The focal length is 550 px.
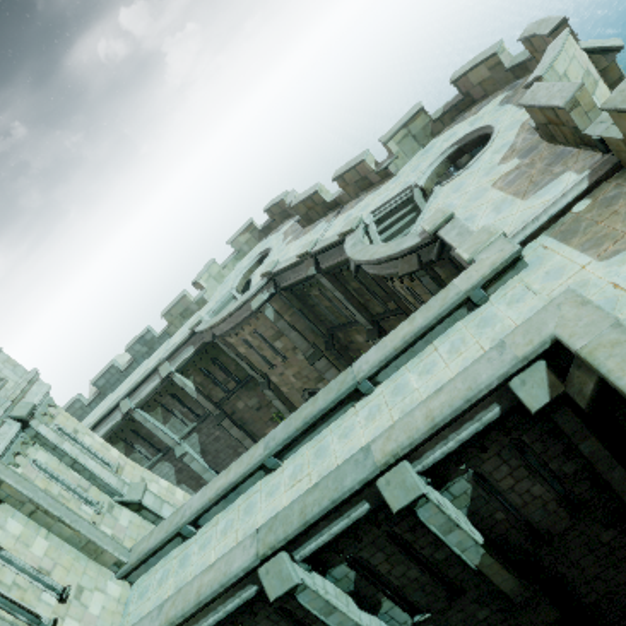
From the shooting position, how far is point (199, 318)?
3145 centimetres

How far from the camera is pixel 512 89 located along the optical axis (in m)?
21.4

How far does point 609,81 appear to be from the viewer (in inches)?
694

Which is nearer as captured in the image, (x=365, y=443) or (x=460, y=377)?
(x=460, y=377)

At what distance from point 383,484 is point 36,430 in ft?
37.4

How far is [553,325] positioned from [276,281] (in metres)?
19.5

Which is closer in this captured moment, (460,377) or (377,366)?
(460,377)

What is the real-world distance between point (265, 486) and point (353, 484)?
4.17m

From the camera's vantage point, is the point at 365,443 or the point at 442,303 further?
the point at 442,303

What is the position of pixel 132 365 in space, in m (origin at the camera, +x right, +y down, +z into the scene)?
(-12.28, 3.60, 36.35)

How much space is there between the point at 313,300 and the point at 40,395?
47.3ft

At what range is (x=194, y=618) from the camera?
11688 mm

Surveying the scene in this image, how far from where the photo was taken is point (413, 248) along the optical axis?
17239mm

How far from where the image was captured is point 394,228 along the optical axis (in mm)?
22057

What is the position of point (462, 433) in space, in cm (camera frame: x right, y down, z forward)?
(279, 229, 1040)

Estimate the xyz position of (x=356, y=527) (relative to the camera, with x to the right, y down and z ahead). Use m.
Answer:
(0.88, 4.46, 11.27)

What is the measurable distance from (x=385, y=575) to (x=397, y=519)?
1581 millimetres

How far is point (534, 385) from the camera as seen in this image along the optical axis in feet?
31.9

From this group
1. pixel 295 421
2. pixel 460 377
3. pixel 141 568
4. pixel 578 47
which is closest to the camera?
pixel 460 377

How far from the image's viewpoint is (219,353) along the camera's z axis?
32.7 metres

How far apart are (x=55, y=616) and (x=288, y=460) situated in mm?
6863

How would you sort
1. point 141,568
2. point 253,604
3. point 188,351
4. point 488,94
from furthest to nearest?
point 188,351, point 488,94, point 141,568, point 253,604

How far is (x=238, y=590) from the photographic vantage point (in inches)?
452
